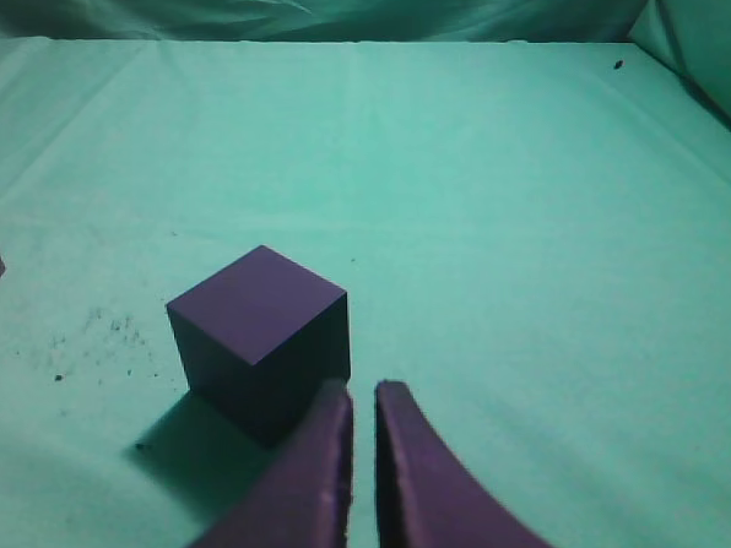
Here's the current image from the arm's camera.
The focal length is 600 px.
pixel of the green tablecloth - (508, 222)
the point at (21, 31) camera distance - 71.5 cm
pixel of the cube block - (259, 340)
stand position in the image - not in view
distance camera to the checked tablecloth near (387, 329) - not in view
